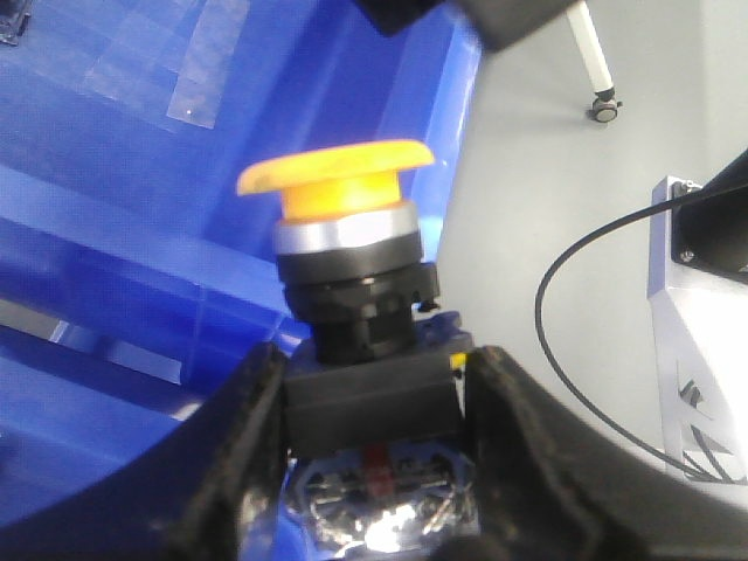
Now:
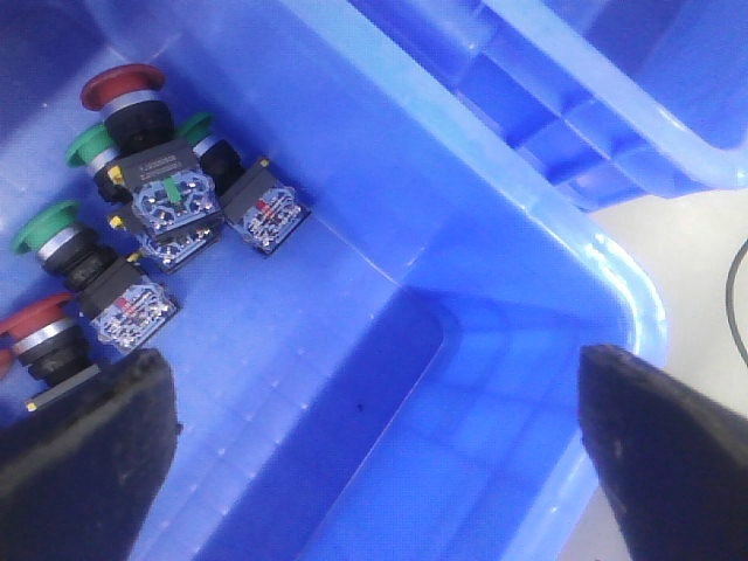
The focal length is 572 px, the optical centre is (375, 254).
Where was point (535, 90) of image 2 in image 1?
[153, 282]
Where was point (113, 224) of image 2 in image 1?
out of view
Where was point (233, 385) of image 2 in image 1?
out of view
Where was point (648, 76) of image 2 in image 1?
hidden
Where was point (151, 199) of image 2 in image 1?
out of view
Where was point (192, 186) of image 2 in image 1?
out of view
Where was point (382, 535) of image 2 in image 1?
out of view
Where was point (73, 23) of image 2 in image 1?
out of view
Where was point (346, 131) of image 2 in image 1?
out of view
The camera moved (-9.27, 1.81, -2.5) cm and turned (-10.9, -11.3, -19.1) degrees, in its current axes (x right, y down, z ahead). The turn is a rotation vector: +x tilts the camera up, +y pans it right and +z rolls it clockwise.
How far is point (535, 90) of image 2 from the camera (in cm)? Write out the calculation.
In image 1: (153, 282)
Lens distortion: small
Without the rotation = (153, 282) rotated by (10.9, 11.3, 19.1) degrees = (291, 122)
Shift in x = 291 - 535 = -244 px
Pixels from centre = 291 - 375 = -84 px
Depth = (focal length * move right - pixels from centre * move ahead) / shift = (572 * (-9.27) - (-84) * (-2.5)) / (-244) = (-5302.44 - 210) / (-244) = -5512.44 / (-244) = 22.6 cm
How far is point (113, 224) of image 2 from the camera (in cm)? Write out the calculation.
In image 1: out of view, so can't triangulate
Depth ≈ 28.6 cm
